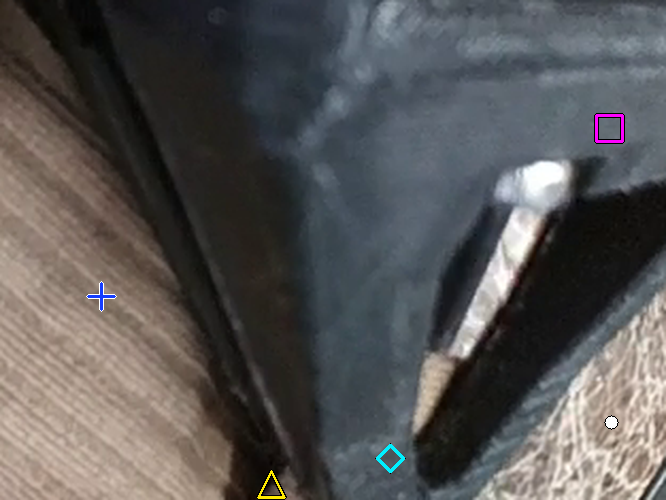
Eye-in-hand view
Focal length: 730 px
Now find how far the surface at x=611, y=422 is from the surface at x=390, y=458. 3.4 inches
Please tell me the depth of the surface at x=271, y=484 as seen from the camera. 3.7 inches
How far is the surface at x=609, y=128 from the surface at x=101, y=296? 2.5 inches
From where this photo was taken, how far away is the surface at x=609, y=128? 1.8 inches
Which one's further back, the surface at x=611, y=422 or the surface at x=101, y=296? The surface at x=611, y=422
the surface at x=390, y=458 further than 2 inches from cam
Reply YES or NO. YES
